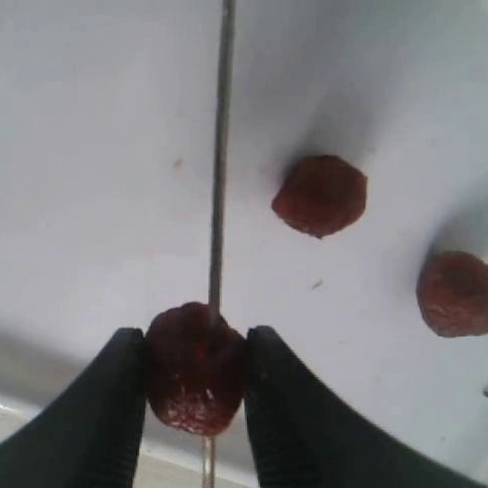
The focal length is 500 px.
Scanning this image left to right, as in English, would you reach the tray located at 50,154 after or before the centre? Answer: Before
In a top-bottom mirrored copy of this photo, which side shows the tray located at 50,154, right or left? Answer: Left
